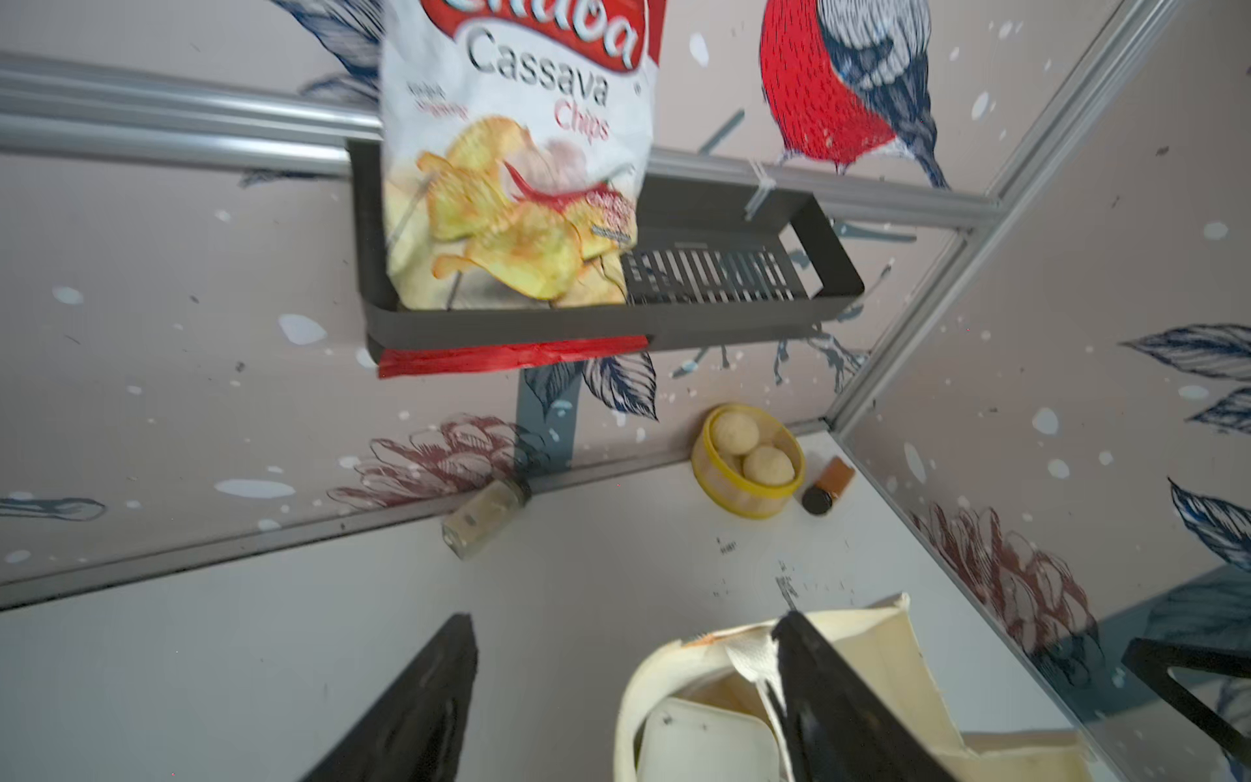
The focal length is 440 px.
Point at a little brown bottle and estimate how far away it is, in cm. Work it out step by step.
Position in the image: (830, 483)
Edge pixels: (807, 512), (847, 465)
Span in pixels = √((847 − 807)² + (512 − 465)²) = 62 px
Actual span ≈ 10.4 cm
Depth = focal length × actual span / span in pixels = 440 × 10.4 / 62 = 73.8 cm
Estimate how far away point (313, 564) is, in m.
0.48
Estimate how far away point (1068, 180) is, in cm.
56.6
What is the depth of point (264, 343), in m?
0.39
